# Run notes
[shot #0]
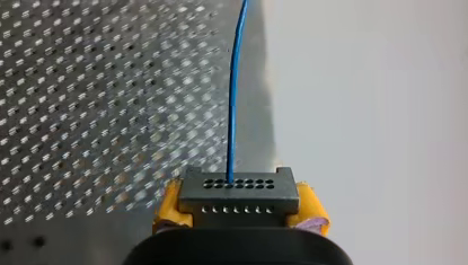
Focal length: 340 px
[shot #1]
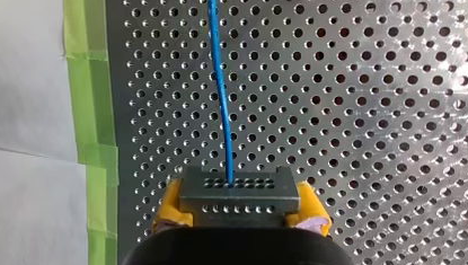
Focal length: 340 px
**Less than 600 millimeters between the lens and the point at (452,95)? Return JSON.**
{"estimate": true}

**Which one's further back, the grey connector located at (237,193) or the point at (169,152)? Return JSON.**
{"estimate": "point at (169,152)"}

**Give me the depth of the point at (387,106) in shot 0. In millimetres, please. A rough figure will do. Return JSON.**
{"estimate_mm": 408}

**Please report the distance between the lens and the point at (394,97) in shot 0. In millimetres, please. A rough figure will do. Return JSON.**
{"estimate_mm": 410}

